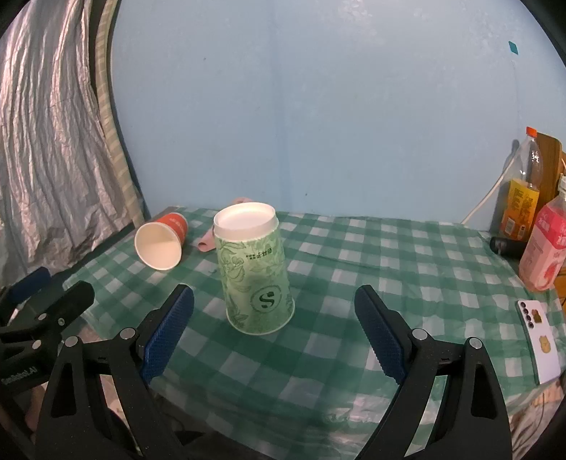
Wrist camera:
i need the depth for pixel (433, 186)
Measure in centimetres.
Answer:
Looks like 38.5 cm.
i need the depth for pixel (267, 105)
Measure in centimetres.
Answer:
Looks like 40.7 cm.
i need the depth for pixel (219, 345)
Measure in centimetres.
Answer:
Looks like 21.9 cm.
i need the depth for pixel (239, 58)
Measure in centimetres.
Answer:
Looks like 36.5 cm.
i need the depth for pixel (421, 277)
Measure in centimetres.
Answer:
Looks like 28.8 cm.
